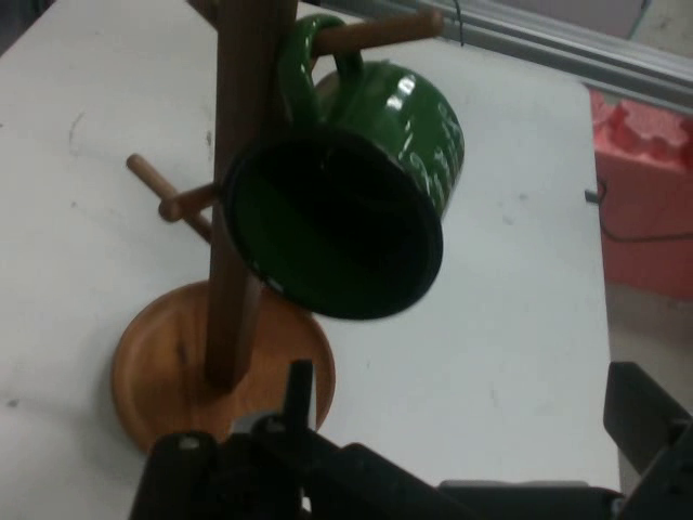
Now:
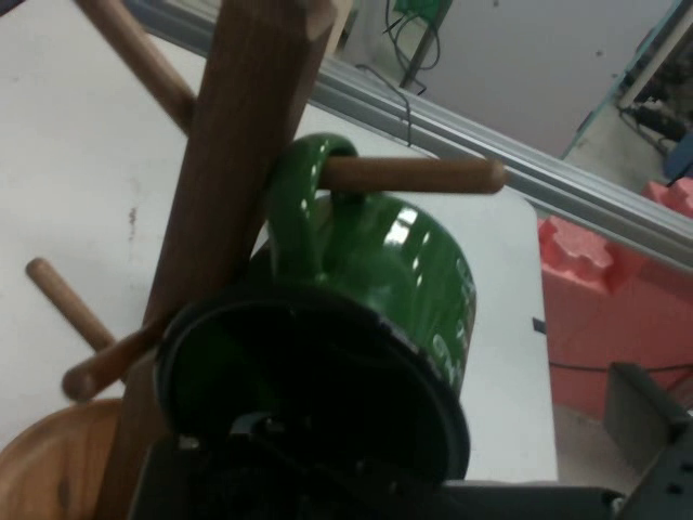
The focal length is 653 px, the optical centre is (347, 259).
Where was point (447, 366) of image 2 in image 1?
[423, 176]
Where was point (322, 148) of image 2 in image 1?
[314, 24]
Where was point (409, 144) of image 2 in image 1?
[462, 44]
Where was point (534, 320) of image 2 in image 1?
[586, 192]
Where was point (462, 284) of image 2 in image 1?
[443, 121]
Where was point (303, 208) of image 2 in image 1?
[303, 71]
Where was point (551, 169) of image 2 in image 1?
[612, 50]
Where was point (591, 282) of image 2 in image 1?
[668, 162]
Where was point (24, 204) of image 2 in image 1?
[118, 136]
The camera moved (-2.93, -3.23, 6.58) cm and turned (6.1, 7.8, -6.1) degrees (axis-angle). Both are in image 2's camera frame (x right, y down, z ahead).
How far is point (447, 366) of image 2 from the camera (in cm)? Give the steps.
Same point in image 1: (423, 176)
Lens distortion: small
Without the rotation = (423, 176) rotated by (-6.1, -7.8, 6.1) degrees = (338, 250)
Disparity in y = 250 − 366 = -116 px
Pixels from centre = 250 − 259 = -9 px
Depth = (focal length × move down − pixels from centre × move ahead) ÷ disparity = (653 × (-3.23) − (-9) × 6.58) ÷ (-116) = (-2109.19 − (-59.22)) ÷ (-116) = -2049.97 ÷ (-116) = 17.7 cm
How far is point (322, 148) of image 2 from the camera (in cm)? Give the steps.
Same point in image 1: (314, 24)
Lens distortion: small
Without the rotation = (314, 24) rotated by (-6.1, -7.8, 6.1) degrees = (248, 90)
Disparity in x = 248 − 322 = -74 px
Pixels from centre = 248 − 347 = -99 px
Depth = (focal length × move right − pixels from centre × move ahead) ÷ disparity = (653 × (-2.93) − (-99) × 6.58) ÷ (-74) = (-1913.29 − (-651.42)) ÷ (-74) = -1261.87 ÷ (-74) = 17.1 cm
